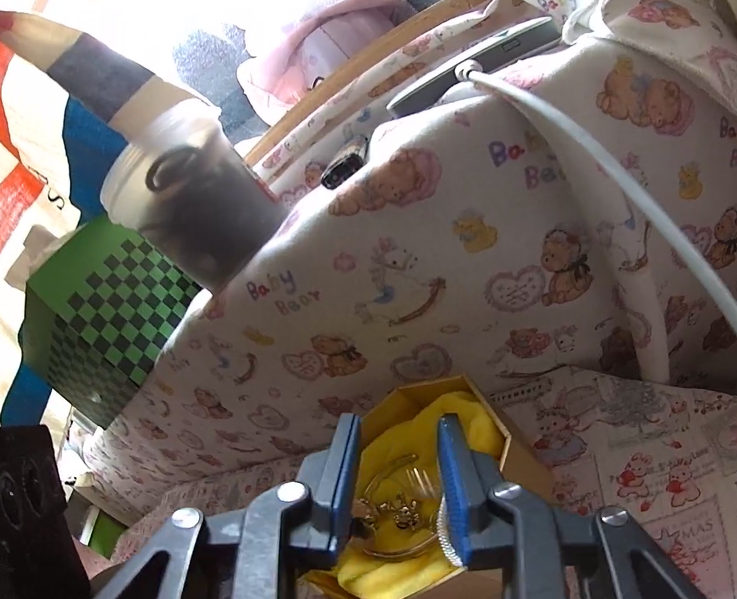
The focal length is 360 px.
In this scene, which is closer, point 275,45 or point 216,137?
point 216,137

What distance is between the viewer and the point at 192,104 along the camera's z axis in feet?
0.578

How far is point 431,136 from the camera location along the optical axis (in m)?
0.123

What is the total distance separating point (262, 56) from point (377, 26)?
0.364ft

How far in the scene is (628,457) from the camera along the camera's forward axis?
118mm

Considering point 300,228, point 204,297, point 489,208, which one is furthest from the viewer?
point 204,297

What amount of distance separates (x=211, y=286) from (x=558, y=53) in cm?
22.2

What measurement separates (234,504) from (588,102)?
0.391 meters

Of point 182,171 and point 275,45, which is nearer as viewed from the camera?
point 182,171

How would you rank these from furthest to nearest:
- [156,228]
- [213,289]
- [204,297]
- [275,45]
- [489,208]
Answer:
[275,45] > [204,297] > [213,289] > [156,228] > [489,208]

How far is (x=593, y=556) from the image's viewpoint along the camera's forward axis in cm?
4.7

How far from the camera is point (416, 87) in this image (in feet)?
0.484

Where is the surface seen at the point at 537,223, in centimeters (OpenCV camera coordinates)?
(6.9, -3.3, 13.4)

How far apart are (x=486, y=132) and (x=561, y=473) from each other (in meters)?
0.151

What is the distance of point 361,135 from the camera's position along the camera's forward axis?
216mm

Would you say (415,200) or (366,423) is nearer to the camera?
(415,200)

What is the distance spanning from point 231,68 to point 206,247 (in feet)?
1.183

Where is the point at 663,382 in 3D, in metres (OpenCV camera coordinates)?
(0.151, 0.039, 0.133)

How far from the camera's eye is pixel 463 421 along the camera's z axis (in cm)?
13.7

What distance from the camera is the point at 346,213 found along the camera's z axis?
144 millimetres

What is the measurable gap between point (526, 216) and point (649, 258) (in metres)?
0.059

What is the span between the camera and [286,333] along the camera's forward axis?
0.192m

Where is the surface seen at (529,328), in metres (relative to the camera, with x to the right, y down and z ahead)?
(0.080, 0.013, 0.166)
